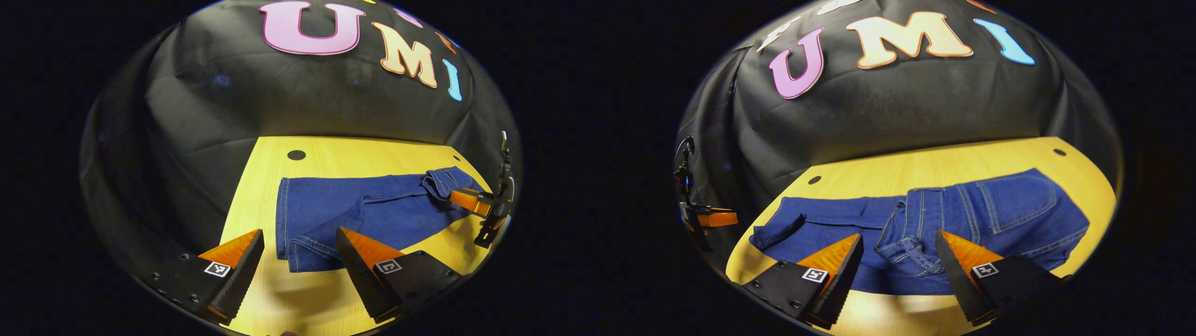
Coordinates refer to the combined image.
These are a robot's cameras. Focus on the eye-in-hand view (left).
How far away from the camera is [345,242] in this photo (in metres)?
0.118

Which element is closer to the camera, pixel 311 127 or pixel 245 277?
pixel 245 277

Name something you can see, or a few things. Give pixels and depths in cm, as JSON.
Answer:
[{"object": "cuffs", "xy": [306, 256], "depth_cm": 19.6}, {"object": "yellow table", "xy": [327, 158], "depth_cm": 44.5}]

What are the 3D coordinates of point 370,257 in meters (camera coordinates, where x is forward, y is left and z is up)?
(0.082, -0.052, -0.071)

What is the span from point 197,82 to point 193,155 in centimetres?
32.4

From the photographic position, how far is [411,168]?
409 millimetres

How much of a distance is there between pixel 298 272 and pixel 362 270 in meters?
0.148

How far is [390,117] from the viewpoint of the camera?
467 mm

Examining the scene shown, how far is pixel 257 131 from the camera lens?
1.620 ft

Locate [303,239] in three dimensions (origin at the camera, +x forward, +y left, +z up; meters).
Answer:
(0.218, -0.006, -0.123)

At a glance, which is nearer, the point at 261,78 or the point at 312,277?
the point at 312,277

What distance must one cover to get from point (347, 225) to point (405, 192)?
0.203 meters

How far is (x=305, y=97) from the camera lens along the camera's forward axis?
1.347 feet

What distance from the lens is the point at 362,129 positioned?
0.517 m

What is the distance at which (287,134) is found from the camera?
52.2 centimetres

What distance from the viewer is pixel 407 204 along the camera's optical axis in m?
0.276

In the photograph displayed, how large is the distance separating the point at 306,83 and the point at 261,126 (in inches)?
8.65

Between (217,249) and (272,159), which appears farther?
(272,159)
